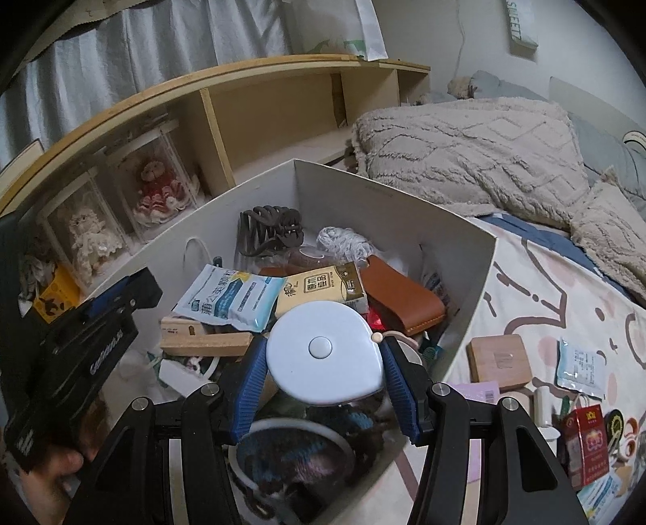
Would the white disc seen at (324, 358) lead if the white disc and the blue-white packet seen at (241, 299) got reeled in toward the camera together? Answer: Yes
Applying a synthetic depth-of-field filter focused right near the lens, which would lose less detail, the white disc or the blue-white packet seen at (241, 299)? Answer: The white disc
